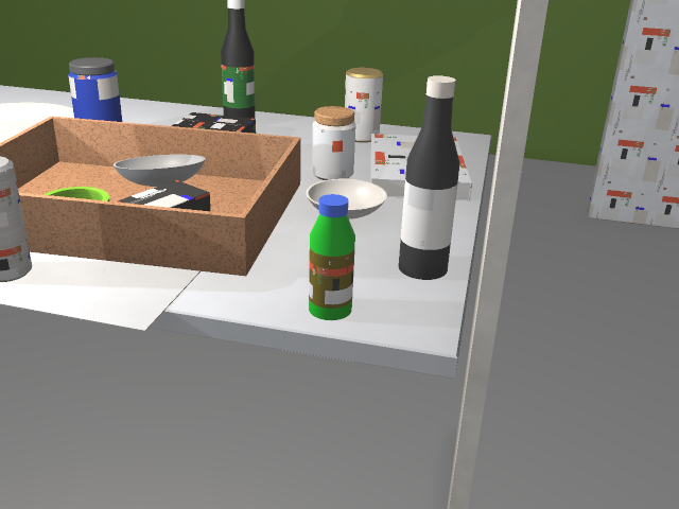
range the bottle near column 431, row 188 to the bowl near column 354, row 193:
26.8 centimeters
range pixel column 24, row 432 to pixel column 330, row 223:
127.0 centimeters
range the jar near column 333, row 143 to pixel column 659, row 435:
117.8 centimeters
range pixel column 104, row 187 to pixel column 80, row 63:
25.8 centimeters
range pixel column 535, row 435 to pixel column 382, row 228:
96.8 centimeters
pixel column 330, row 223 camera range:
72.2 centimeters
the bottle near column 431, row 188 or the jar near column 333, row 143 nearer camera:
The bottle
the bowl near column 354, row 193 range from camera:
105.3 centimeters
